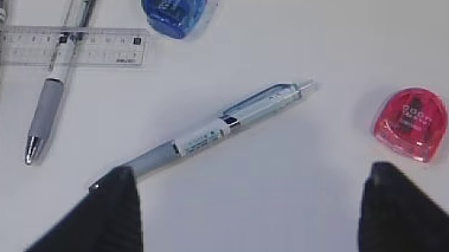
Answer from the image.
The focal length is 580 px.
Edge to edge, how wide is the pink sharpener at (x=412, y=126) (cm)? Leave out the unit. 3.7
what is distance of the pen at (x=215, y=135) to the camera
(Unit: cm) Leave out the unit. 34.9
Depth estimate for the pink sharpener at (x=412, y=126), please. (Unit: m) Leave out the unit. 0.337
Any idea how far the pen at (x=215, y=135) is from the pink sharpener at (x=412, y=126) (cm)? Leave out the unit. 11.5
